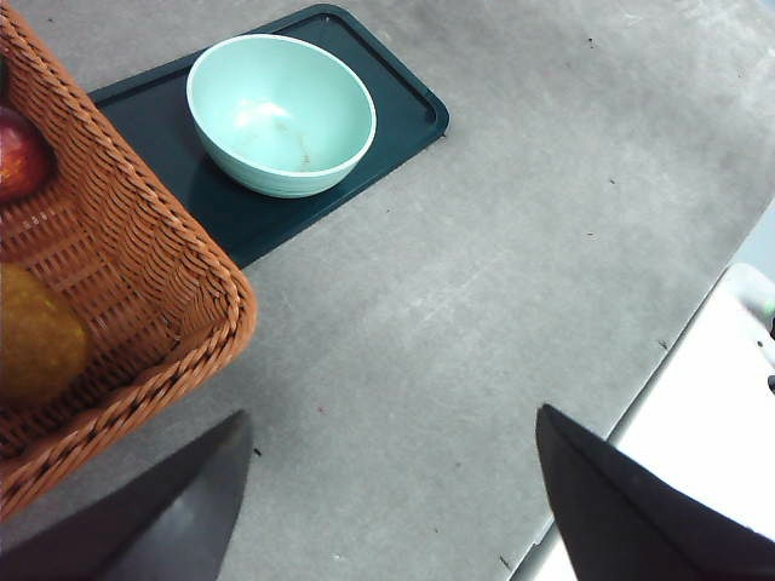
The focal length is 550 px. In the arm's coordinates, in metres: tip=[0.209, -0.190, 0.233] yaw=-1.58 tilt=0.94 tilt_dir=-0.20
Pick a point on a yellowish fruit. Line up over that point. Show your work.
Yellowish fruit: at (36, 345)
Going straight down, the gripper lands at: (304, 548)
Error right in the picture ≈ -0.135 m
Error up in the picture ≈ 0.075 m
Picture right, in the arm's axes = (cos(yaw), sin(yaw)) = (cos(-1.58), sin(-1.58)) = (-0.009, -1.000)
Picture up, in the arm's axes = (-sin(yaw), cos(yaw)) = (1.000, -0.009)
Move = error right * picture right + error up * picture up = -0.135 * (-0.009, -1.000) + 0.075 * (1.000, -0.009) = (0.076, 0.134) m
New position = tip + move = (0.209, -0.190) + (0.076, 0.134) = (0.285, -0.056) m
Distance to move = sqrt(0.076^2 + 0.134^2) = 0.154 m
Lined up before moving (within 0.02 m)? 0.154 >= 0.02, so no
